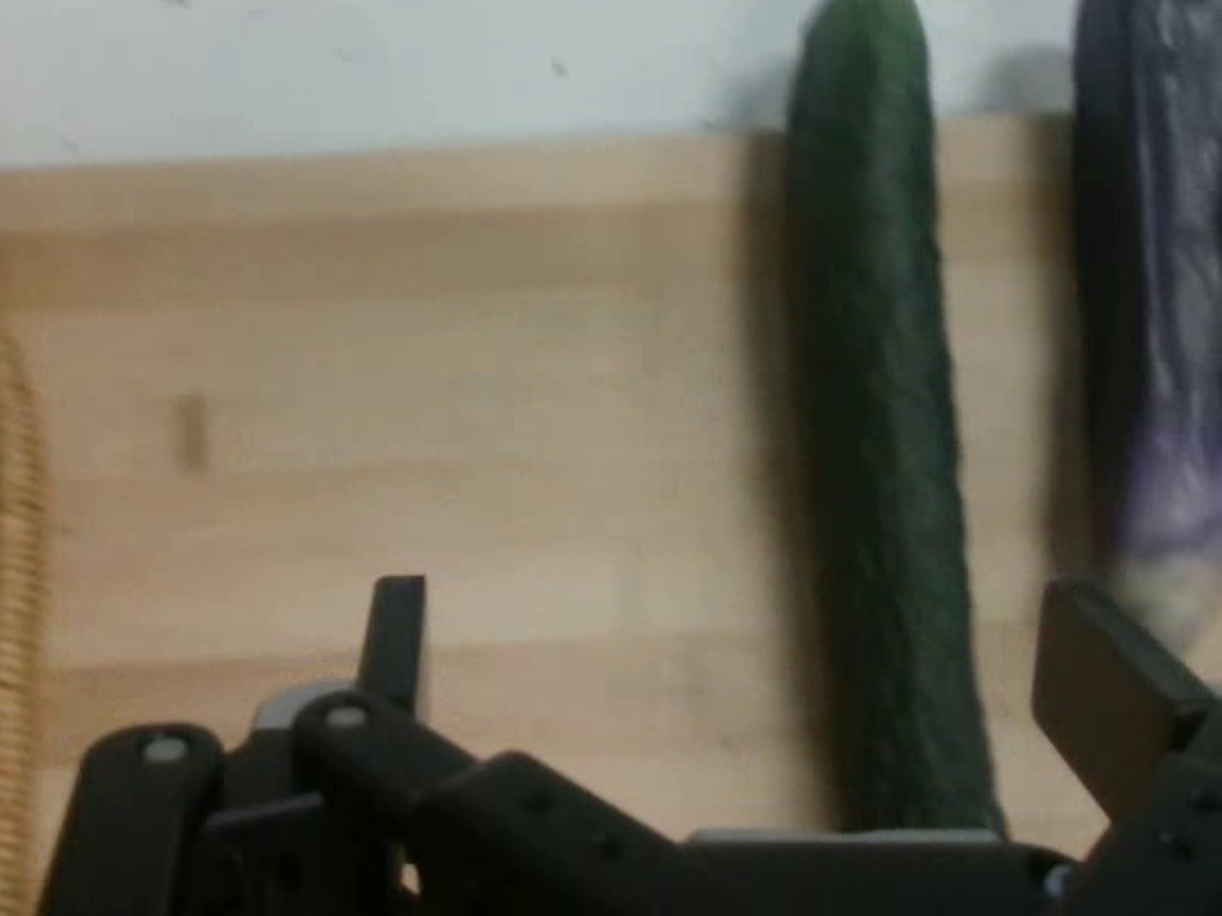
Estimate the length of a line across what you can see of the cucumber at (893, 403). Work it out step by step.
Real size ≈ 3.5 cm
Endpoints: (801, 413), (950, 398)
Size in the image = √((950 - 801)² + (413 - 398)²) = 150 px
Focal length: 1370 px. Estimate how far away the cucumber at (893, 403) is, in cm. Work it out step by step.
Depth = focal length × real size / size in the image = 1370 × 3.5 / 150 = 32.0 cm
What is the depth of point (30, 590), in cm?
27.8
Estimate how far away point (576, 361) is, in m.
0.364
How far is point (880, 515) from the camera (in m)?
0.328
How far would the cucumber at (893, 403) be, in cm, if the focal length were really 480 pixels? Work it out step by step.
Depth = focal length × real size / size in the image = 480 × 3.5 / 150 = 11.2 cm
